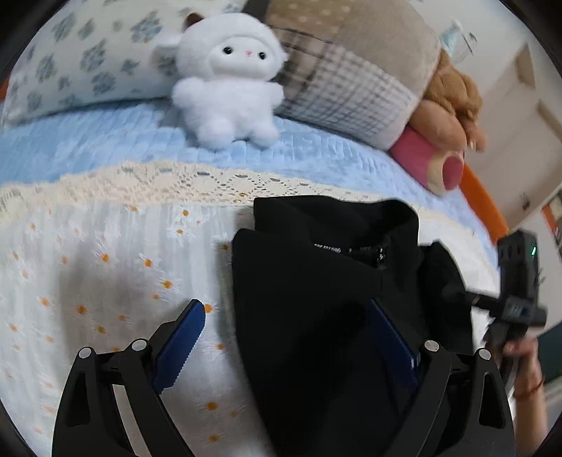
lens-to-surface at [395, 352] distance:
7.6cm
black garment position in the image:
[315, 281]
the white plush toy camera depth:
16.9cm
